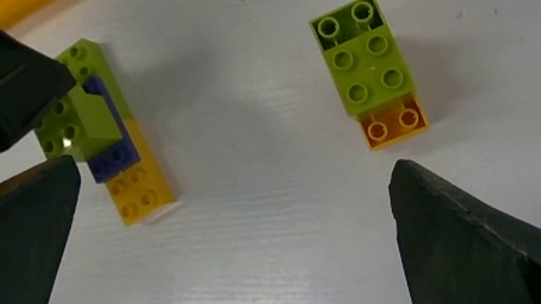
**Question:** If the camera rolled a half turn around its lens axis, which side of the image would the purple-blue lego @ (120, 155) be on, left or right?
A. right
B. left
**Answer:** A

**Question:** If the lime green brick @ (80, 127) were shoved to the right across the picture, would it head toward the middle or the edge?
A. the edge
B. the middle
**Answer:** B

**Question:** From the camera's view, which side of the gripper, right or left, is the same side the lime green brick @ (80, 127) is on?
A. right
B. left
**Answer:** B

